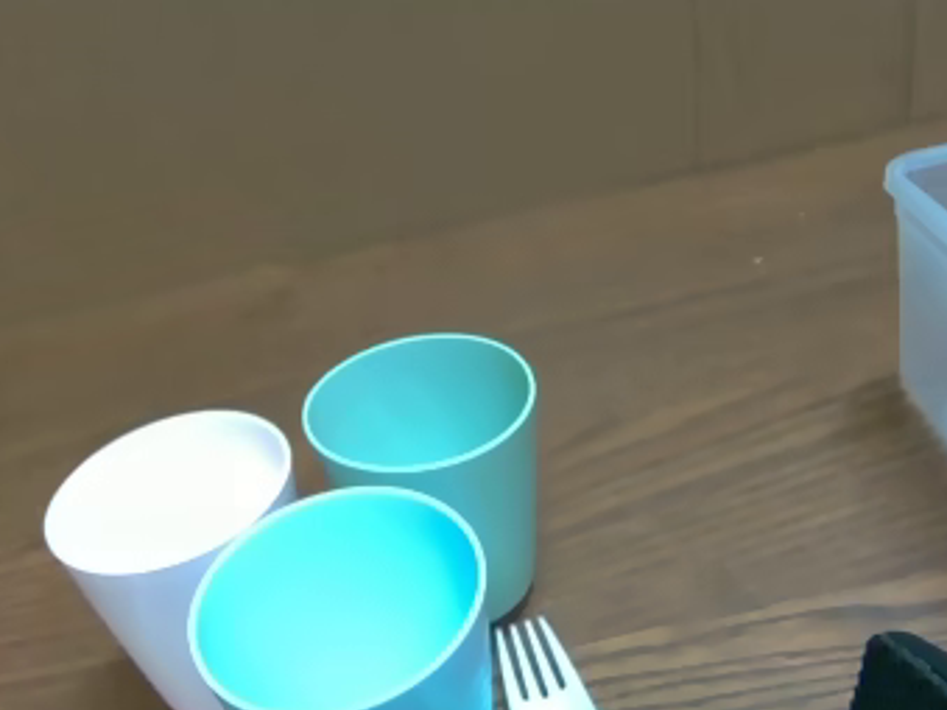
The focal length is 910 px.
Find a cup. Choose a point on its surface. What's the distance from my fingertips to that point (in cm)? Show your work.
Where the fingertips would meet: pixel (407, 663), depth ≈ 9.5 cm
Cup: pixel (163, 496), depth ≈ 30.2 cm
Forward = object depth - fingertip depth = 30.2 - 9.5 = 20.7 cm
Right of the fingertips ≈ -8.3 cm
Down from the fingertips ≈ 1.8 cm
Total distance = sqrt(forward^2 + right^2 + down^2) = sqrt(20.7^2 + (-8.3)^2 + 1.8^2) = 22.4 cm
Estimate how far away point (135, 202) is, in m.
0.584
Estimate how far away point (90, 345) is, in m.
0.564
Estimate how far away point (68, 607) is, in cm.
36.2
